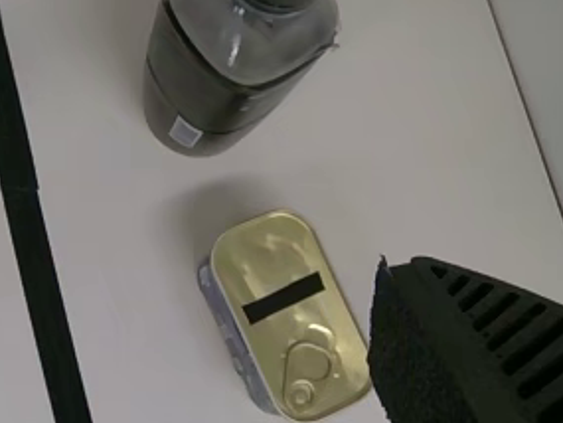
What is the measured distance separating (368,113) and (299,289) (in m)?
0.14

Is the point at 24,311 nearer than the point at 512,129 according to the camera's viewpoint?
Yes

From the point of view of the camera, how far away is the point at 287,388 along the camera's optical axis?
372 millimetres

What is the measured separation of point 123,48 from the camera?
1.432 ft

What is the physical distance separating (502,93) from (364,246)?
0.14 metres

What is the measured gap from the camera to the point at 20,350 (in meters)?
0.38

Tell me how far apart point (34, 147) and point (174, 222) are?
0.283ft

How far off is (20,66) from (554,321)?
0.38m

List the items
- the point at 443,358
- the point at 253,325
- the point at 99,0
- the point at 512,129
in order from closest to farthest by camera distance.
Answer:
the point at 443,358 < the point at 253,325 < the point at 99,0 < the point at 512,129

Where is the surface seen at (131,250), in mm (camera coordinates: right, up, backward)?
(-81, -21, -410)

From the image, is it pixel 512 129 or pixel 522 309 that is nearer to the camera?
pixel 522 309

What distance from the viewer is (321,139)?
0.46 meters

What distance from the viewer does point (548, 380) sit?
89 millimetres

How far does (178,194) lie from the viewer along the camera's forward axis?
0.43 m

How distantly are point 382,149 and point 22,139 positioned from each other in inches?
8.16

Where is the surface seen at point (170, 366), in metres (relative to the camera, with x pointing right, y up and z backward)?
(-0.058, -0.081, -0.402)

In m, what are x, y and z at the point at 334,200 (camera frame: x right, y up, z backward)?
(0.029, 0.006, -0.453)

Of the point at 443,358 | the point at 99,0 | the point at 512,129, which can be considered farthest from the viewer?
the point at 512,129

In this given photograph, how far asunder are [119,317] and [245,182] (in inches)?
4.09

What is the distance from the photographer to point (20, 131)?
0.41m

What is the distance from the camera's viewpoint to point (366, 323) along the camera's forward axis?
436 mm

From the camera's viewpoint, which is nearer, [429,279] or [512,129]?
[429,279]

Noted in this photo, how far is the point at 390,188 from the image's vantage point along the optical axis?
0.47 meters
